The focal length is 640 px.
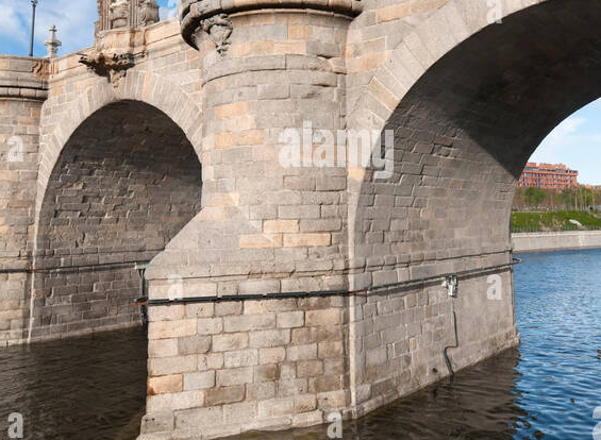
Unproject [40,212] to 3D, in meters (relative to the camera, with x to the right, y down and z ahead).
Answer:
(-7.50, -0.26, 19.04)

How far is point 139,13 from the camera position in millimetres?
17623

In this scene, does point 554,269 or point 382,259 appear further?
point 554,269

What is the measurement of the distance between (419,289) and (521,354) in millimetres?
4395

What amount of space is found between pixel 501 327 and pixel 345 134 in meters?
7.12

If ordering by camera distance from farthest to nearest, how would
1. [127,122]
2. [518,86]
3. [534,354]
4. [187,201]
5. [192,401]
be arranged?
[187,201] → [127,122] → [534,354] → [518,86] → [192,401]

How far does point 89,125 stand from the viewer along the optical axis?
17.8 meters

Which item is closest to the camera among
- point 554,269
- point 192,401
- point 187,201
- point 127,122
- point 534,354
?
point 192,401

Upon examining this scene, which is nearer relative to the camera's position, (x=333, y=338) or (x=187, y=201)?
(x=333, y=338)

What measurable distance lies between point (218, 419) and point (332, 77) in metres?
5.93

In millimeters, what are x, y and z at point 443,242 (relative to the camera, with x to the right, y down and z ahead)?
(2987, 460, 13152)

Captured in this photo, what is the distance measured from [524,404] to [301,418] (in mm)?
4088

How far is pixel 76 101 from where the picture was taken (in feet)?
58.1

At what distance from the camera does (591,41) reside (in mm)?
10377

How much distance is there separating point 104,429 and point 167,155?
1036cm

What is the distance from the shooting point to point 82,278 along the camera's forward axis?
20.3 m

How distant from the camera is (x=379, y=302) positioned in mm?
11341

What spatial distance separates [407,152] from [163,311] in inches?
199

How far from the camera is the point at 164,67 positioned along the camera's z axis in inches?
595

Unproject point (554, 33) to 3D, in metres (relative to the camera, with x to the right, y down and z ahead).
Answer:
(4.12, -3.03, 10.01)

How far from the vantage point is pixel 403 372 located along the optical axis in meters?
11.9

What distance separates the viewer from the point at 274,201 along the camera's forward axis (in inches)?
419
